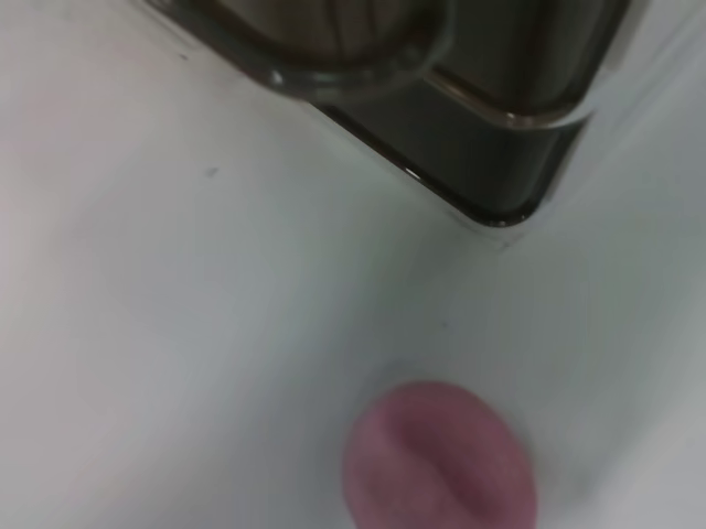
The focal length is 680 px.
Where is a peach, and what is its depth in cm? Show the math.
Pixel: (440, 461)
Edges: (344, 455), (526, 455)
Span in the image = 526 - 344 = 182 px
Actual span: about 7.0 cm
Depth = focal length * actual span / span in the image = 680 * 7.0 / 182 = 26.2 cm
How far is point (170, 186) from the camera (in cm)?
31.2
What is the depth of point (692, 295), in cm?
28.8
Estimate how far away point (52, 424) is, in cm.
29.3
